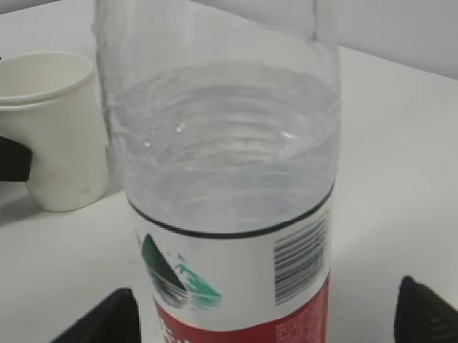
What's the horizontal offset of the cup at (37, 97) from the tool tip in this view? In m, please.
left by 0.130 m
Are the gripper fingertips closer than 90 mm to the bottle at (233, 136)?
yep
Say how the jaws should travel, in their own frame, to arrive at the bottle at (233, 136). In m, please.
left by 0.008 m, up by 0.043 m, forward by 0.015 m
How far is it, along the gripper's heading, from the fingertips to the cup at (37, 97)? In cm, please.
18.9 cm
